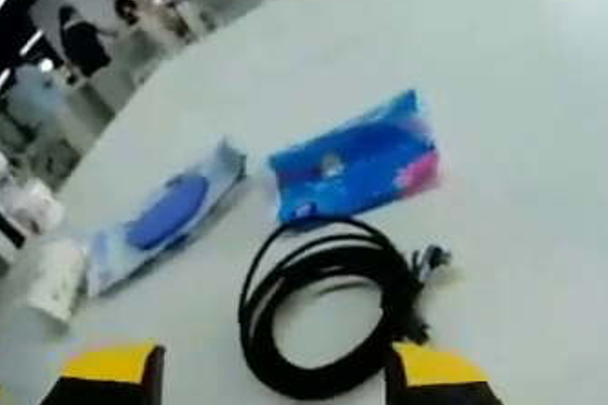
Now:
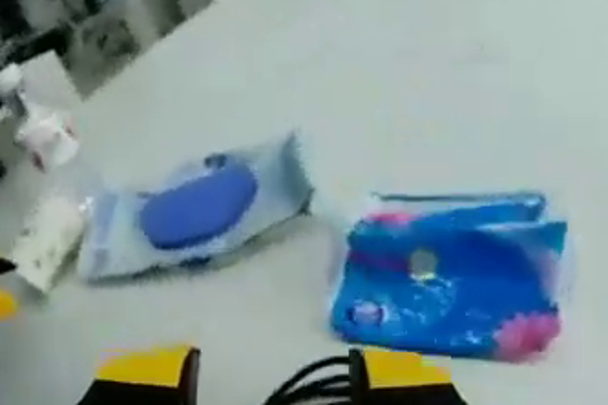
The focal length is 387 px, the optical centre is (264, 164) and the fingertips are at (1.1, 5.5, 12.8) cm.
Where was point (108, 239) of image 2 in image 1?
[107, 262]
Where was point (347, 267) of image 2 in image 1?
[280, 187]
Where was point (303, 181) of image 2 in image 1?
[236, 157]
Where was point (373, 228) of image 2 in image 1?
[288, 154]
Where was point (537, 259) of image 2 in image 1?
[407, 124]
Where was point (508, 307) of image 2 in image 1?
[398, 162]
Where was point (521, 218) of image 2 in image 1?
[393, 106]
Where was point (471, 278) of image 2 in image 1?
[367, 156]
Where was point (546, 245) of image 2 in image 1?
[410, 111]
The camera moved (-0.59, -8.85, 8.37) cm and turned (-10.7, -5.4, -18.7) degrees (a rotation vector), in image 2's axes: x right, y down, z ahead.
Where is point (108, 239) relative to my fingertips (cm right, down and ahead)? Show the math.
Match in image 1: (107, 262)
Lens distortion: large, but it mostly cancels out here
With the camera's turn undone = (107, 262) rotated by (10.7, 5.4, 18.7) degrees = (139, 140)
Disparity in y = 140 − 239 = -99 px
Pixels from centre = 140 − 164 = -24 px
Depth = (focal length × move down − pixels from centre × move ahead) / disparity = (387 × (-8.85) − (-24) × 8.37) / (-99) = (-3424.95 − (-200.88)) / (-99) = -3224.07 / (-99) = 32.6 cm
Right of the camera ≈ -14.1 cm
Down from the camera ≈ 6.8 cm
From the fingertips = (right, down, depth) − fingertips = (-14.1, 6.8, 32.6) − (1.1, 5.5, 12.8) = (-15.2, 1.3, 19.8) cm
Between the fingers? no
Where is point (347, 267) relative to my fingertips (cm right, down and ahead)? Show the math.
Match in image 1: (280, 187)
Lens distortion: small
With the camera's turn undone = (280, 187) rotated by (10.7, 5.4, 18.7) degrees = (320, 126)
Disparity in y = 126 − 267 = -141 px
Pixels from centre = 126 − 164 = -38 px
Depth = (focal length × move down − pixels from centre × move ahead) / disparity = (387 × (-8.85) − (-38) × 8.37) / (-141) = (-3424.95 − (-318.06)) / (-141) = -3106.89 / (-141) = 22.0 cm
Right of the camera ≈ 5.0 cm
Down from the camera ≈ 6.1 cm
From the fingertips = (right, down, depth) − fingertips = (5.0, 6.1, 22.0) − (1.1, 5.5, 12.8) = (3.9, 0.6, 9.2) cm
Between the fingers? no
